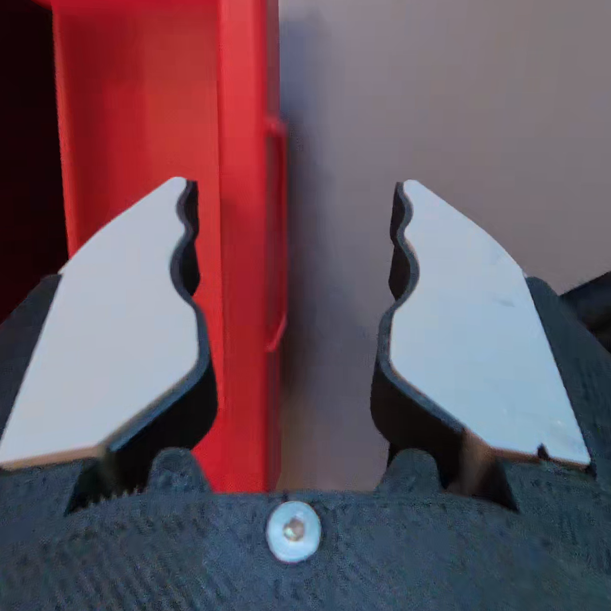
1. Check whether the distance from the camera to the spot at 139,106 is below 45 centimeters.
Yes.
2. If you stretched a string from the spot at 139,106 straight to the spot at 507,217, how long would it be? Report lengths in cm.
16.7 centimeters.
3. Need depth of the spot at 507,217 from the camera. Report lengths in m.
0.191 meters.
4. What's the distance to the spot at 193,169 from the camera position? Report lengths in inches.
7.7 inches.
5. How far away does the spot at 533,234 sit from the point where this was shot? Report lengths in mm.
193 millimeters.
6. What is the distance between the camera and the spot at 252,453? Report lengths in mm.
184 millimeters.
